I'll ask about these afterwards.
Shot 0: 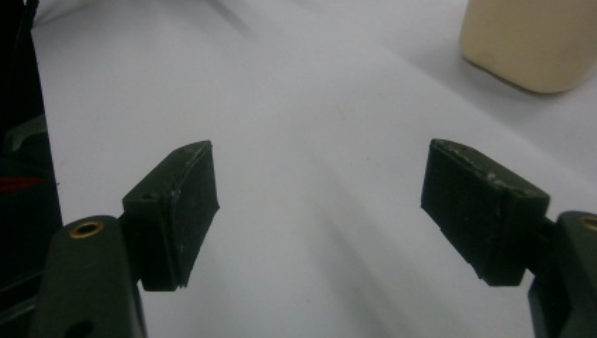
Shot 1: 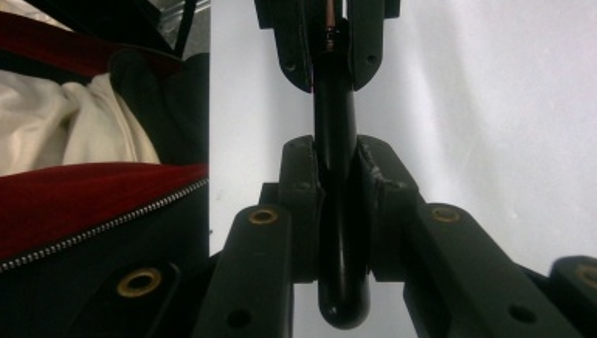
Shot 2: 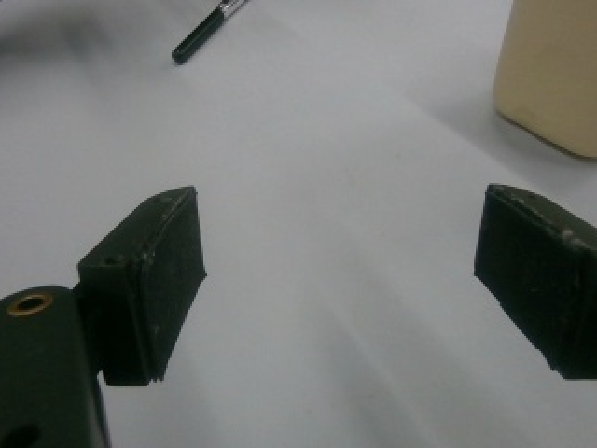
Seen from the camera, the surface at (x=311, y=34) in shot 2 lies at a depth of 34.9 cm.
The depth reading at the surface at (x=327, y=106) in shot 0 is 22.9 cm.
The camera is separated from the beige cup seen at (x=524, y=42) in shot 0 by 18.5 cm.
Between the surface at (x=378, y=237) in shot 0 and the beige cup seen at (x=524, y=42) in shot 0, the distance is 14.9 cm.
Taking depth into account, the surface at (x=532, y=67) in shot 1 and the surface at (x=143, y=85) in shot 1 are 27.9 cm apart.
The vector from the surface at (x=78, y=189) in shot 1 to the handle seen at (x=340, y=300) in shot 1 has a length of 17.7 cm.
